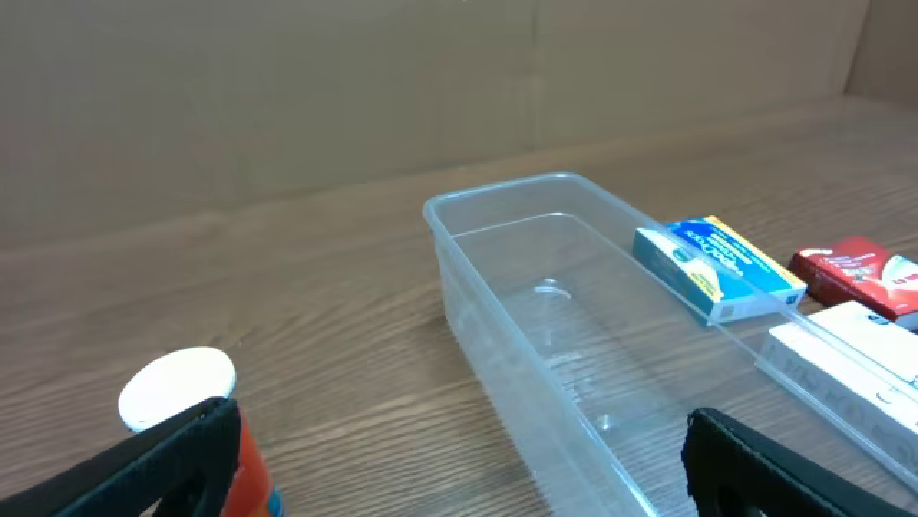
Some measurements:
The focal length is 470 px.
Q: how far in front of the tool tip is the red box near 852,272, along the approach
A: 252 mm.
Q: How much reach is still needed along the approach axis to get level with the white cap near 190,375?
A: 51 mm.
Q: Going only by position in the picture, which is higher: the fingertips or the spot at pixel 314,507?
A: The fingertips.
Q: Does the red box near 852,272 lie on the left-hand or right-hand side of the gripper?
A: Right.
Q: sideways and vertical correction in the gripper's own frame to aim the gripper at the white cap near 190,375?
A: 90 mm to the left / 31 mm down.
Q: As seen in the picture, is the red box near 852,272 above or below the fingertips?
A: Above.
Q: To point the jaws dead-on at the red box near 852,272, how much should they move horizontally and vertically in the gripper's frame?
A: 309 mm to the right / 96 mm down.
